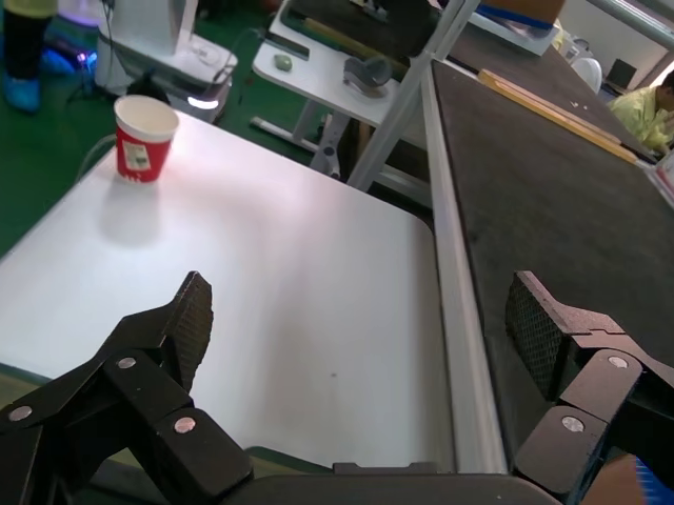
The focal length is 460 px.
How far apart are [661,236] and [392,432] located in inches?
21.79

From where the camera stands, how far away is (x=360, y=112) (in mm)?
1363

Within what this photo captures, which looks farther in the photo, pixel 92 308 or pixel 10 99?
pixel 10 99

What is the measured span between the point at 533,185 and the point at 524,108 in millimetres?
376

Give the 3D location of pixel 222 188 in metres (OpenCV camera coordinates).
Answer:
(-0.194, -0.108, 0.776)

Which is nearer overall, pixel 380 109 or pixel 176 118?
pixel 176 118

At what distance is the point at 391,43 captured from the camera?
159.0cm

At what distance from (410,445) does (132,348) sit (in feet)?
1.722

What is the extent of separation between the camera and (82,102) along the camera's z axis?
2.120 meters

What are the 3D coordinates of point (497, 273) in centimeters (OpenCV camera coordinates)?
(16.7, 2.1, 48.1)

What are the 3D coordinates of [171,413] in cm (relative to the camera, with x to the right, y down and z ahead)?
(-3.0, 2.9, 8.2)

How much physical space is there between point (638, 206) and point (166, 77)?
2046mm

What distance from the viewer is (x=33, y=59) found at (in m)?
1.881

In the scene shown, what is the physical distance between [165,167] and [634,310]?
697 millimetres

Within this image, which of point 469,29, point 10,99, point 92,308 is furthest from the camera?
point 10,99

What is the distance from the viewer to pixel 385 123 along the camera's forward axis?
114.6 centimetres

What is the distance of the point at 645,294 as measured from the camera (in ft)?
1.908

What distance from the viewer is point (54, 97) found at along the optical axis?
2067 mm

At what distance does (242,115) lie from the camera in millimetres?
2692

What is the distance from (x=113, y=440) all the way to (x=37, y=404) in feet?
0.058

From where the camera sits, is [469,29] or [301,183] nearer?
[301,183]

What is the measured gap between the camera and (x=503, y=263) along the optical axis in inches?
19.68

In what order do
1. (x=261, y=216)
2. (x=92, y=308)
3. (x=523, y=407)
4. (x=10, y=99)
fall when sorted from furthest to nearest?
(x=10, y=99), (x=261, y=216), (x=92, y=308), (x=523, y=407)
